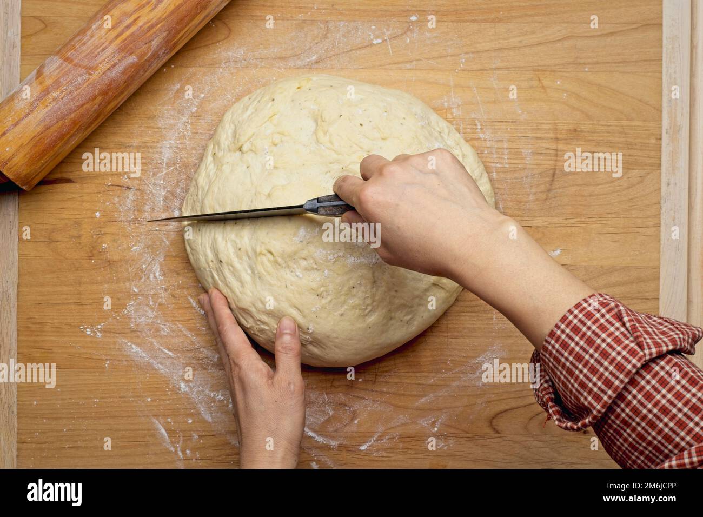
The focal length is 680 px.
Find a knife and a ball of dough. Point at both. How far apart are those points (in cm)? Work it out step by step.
Knife: pixel (306, 207), depth ≈ 60.5 cm
Ball of dough: pixel (294, 247), depth ≈ 65.4 cm
Difference in the image plane ≈ 3.8 cm
Depth difference = 65.4 − 60.5 = 4.9 cm
Distance = √(difference in the image plane² + depth difference²) = √(3.8² + 4.9²) = 6.2 cm
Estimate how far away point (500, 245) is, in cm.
51.6
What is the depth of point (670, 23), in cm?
76.2
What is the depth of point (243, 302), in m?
0.683
